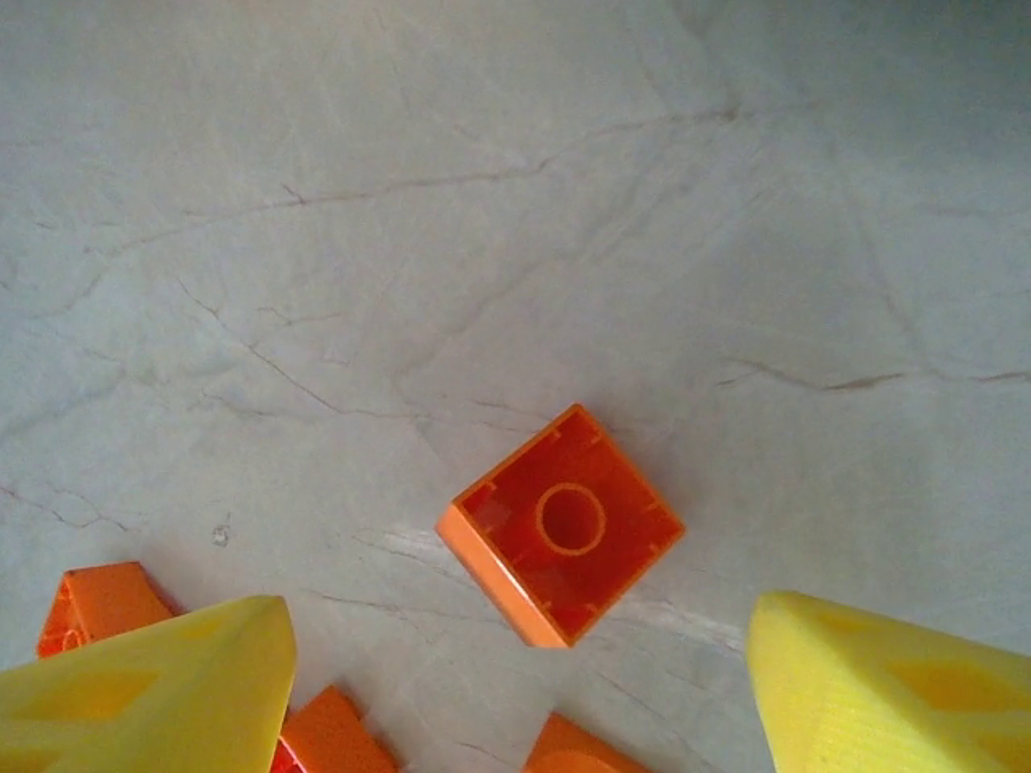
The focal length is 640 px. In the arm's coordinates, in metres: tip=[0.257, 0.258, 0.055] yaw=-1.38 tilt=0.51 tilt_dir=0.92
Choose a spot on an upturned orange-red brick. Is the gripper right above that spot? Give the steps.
Upturned orange-red brick: at (559, 524)
Spot straight below the gripper: (553, 582)
Gap right in the picture ≈ -0.002 m
Gap up in the picture ≈ 0.007 m
Picture right, in the arm's axes = (cos(yaw), sin(yaw)) = (cos(-1.38), sin(-1.38)) = (0.190, -0.982)
Picture up, in the arm's axes = (-sin(yaw), cos(yaw)) = (0.982, 0.190)
Move = gap right × picture right + gap up × picture up = -0.002 × (0.190, -0.982) + 0.007 × (0.982, 0.190) = (0.006, 0.003) m
Target = tip + move = (0.257, 0.258) + (0.006, 0.003) = (0.263, 0.261) m
Distance to move = √(0.006² + 0.003²) = 0.007 m
Lined up (within 0.02 m)? 0.007 < 0.02, so yes
